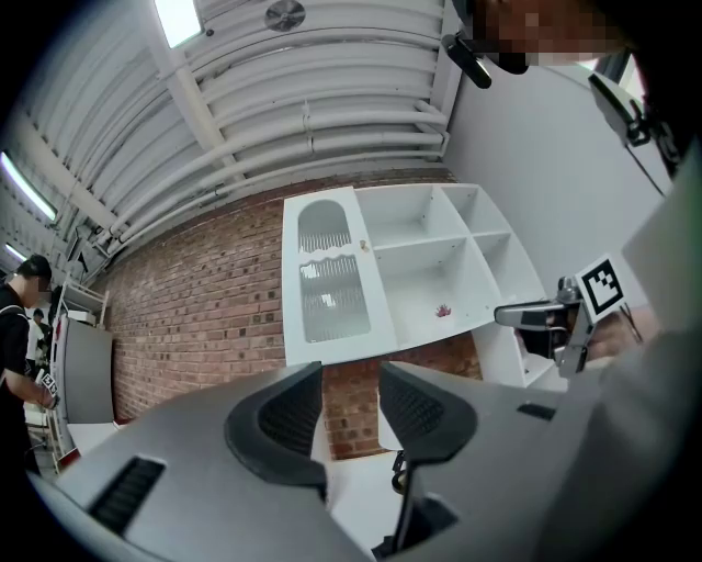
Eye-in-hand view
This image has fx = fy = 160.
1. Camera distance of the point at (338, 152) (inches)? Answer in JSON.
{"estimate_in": 40.8}
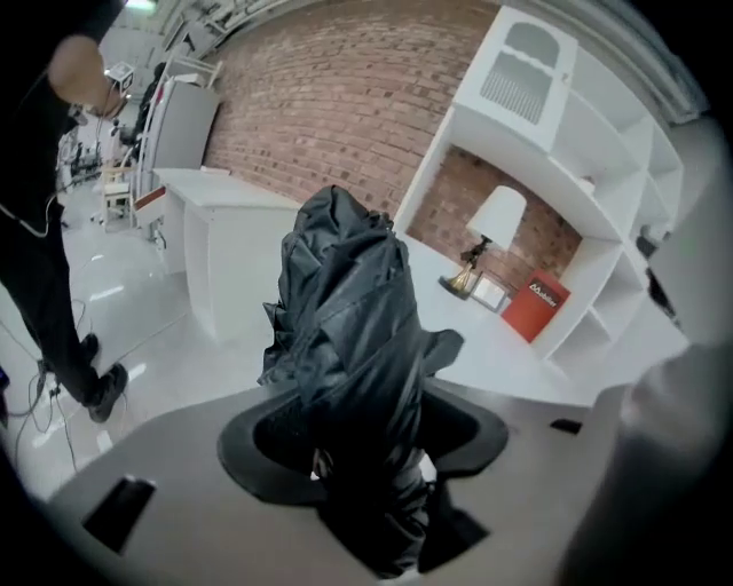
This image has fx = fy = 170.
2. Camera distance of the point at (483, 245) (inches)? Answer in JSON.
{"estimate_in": 19.5}
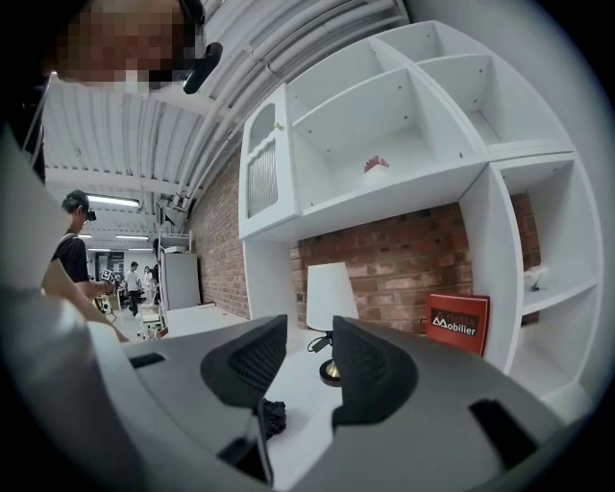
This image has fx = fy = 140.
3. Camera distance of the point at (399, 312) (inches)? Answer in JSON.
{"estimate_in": 18.3}
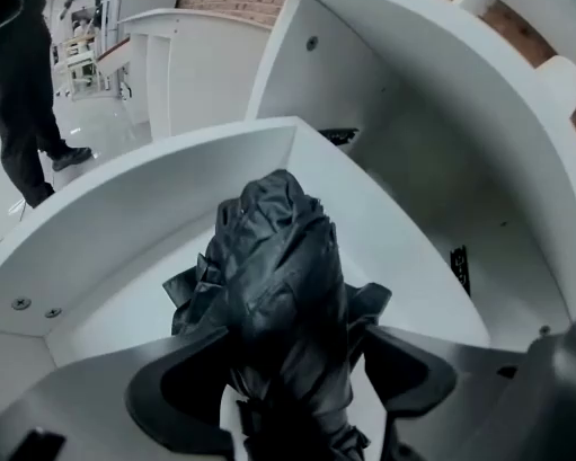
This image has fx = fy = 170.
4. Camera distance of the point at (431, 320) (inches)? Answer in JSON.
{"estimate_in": 5.7}
